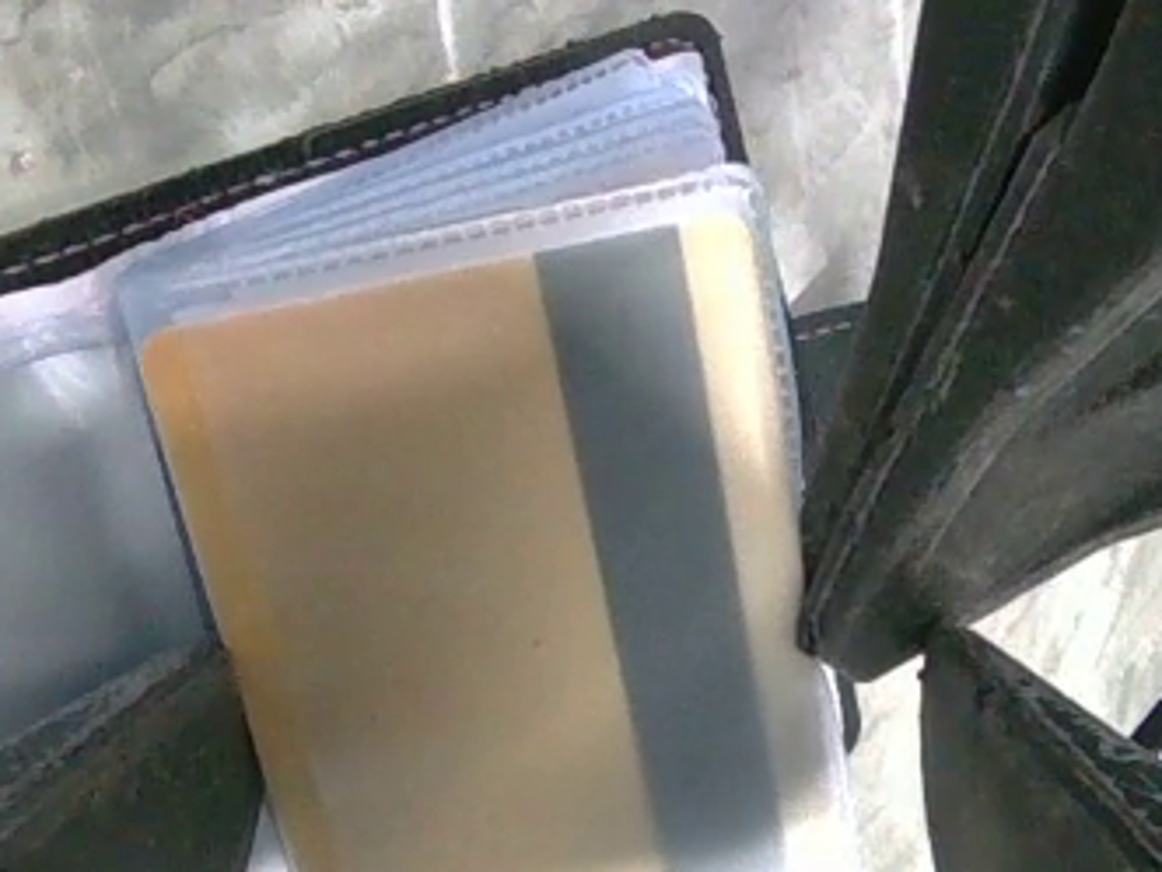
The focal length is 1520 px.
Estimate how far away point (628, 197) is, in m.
0.13
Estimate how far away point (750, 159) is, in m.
0.19
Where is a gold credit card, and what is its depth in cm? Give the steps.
Location: (477, 446)
Opposite edges: (252, 726), (793, 614)
Apparent size = √((793 − 252)² + (726 − 614)²) = 552 px
Physical size ≈ 5.1 cm
Depth = focal length × physical size / apparent size = 1520 × 5.1 / 552 = 14.0 cm
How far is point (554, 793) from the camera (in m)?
0.15
